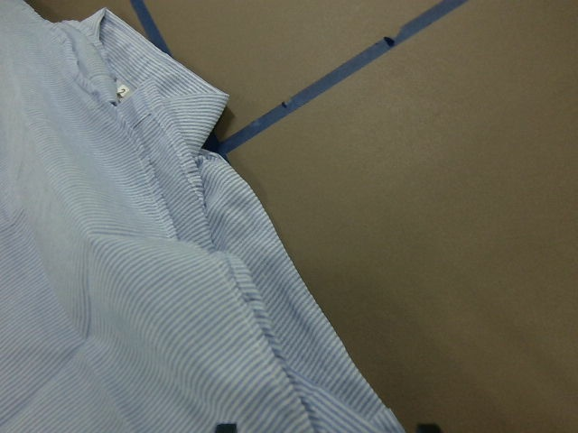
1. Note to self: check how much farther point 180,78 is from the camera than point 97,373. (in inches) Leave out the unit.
2.8
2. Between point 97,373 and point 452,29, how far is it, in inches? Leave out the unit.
10.9
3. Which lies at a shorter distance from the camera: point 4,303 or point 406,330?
point 406,330
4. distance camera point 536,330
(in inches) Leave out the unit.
7.1
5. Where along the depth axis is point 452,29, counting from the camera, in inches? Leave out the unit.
9.6
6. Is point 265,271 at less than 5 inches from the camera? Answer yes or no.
no
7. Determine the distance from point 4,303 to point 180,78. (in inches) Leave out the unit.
7.2
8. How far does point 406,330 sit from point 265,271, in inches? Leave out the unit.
3.0
